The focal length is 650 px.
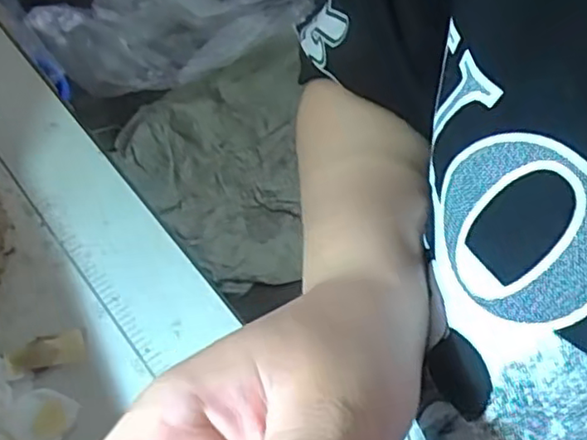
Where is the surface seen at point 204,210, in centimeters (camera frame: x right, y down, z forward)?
(-17.9, -2.0, 129.6)

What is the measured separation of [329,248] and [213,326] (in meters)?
0.20

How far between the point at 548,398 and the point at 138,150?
1217mm

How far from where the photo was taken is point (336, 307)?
0.20 metres

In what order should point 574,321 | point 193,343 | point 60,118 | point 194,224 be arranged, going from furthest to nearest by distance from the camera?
point 194,224, point 60,118, point 193,343, point 574,321

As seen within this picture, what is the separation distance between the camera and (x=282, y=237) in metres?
1.26

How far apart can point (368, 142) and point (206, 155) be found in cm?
106.4

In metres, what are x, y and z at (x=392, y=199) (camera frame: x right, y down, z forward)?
(0.043, -0.009, 0.278)

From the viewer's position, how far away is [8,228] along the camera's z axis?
0.46 metres

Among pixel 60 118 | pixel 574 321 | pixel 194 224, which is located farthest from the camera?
pixel 194 224

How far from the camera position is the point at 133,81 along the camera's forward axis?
4.480 feet

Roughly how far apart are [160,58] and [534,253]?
1311 millimetres

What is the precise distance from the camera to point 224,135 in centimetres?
137.5

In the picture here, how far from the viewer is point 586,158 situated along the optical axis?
6.92 inches

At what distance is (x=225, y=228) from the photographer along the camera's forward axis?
128.3cm

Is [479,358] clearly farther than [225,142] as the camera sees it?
No

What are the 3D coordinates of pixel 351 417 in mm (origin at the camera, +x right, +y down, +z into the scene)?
(15, 50, 167)

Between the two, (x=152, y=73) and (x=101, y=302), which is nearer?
(x=101, y=302)

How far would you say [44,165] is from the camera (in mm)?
483

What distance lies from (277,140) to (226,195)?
0.570 ft

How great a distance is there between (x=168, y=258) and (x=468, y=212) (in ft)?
0.97

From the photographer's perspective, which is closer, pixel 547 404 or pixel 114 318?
pixel 547 404

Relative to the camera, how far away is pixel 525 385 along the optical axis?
7.63 inches
